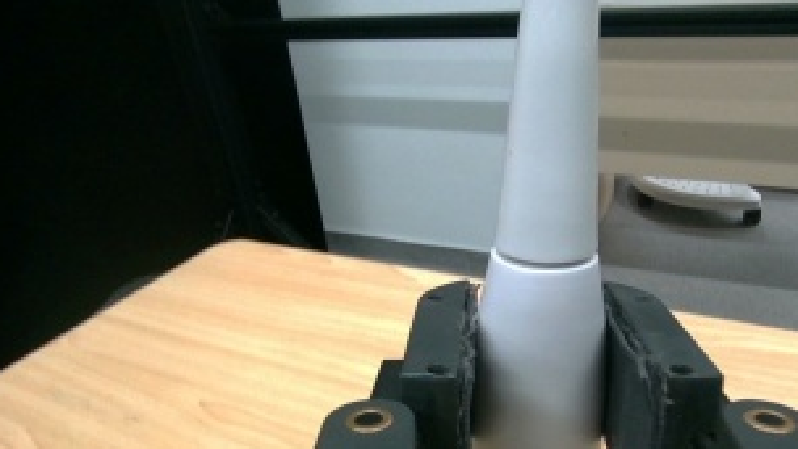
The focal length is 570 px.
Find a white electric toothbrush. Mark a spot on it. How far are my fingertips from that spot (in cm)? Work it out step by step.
Where the fingertips would meet: at (529, 327), depth ≈ 11.2 cm
White electric toothbrush: at (536, 410), depth ≈ 9.2 cm
Ahead = object depth − fingertip depth = 9.2 − 11.2 = -2.0 cm
Right of the fingertips ≈ 0.0 cm
Down from the fingertips ≈ 1.2 cm
Distance = √(ahead² + right² + down²) = √((-2.0)² + 0.0² + 1.2²) = 2.3 cm
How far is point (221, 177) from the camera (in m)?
1.370
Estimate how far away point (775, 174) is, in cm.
116.9
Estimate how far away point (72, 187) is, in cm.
119.0
